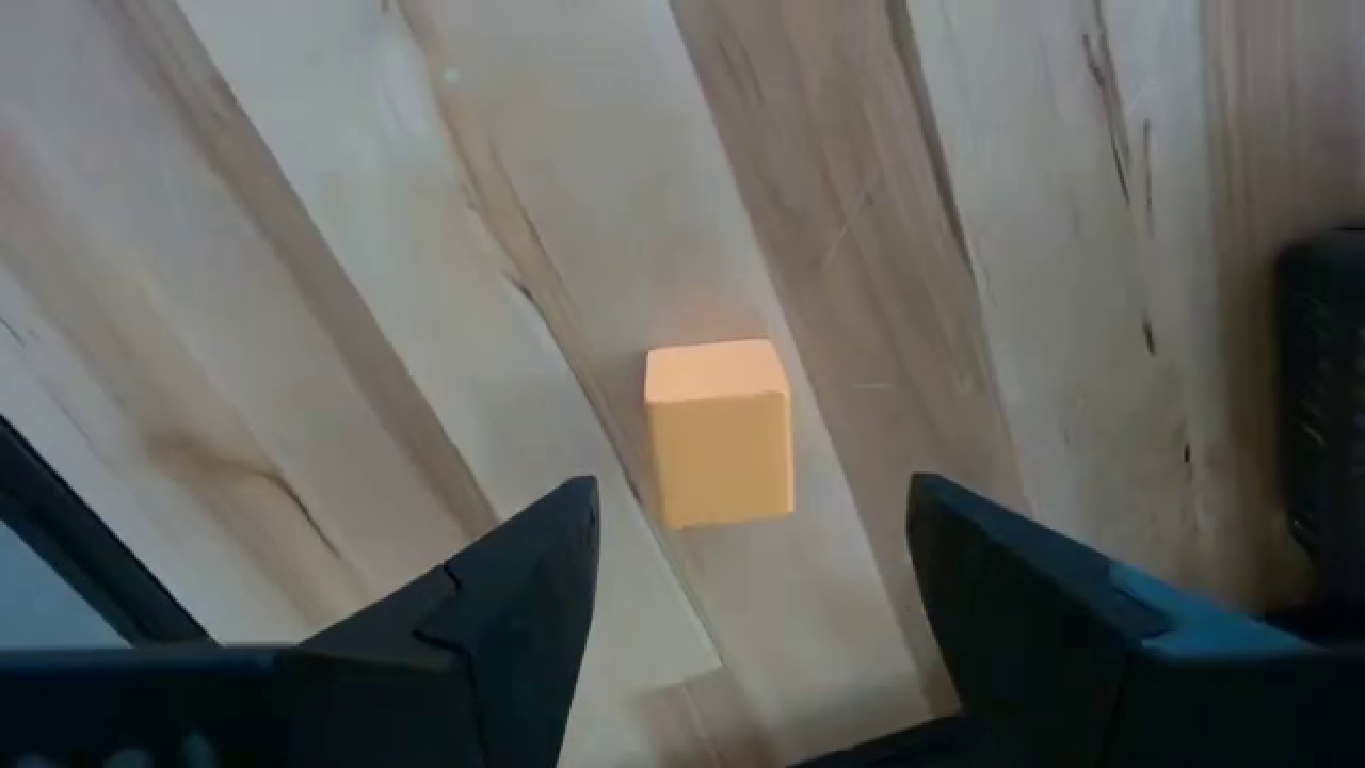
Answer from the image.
[request] gripper aperture needed for the orange cube, in mm? A rough figure will do.
[reply] 29
[request] I need the length of the orange cube. Give it in mm. A rough figure will do.
[reply] 41
